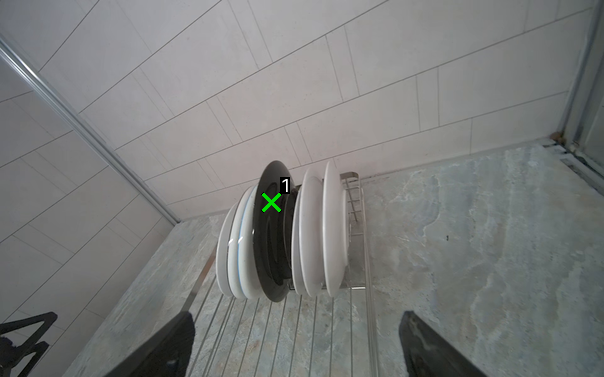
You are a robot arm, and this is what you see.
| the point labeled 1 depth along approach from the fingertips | 8.7 inches |
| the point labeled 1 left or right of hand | Left |
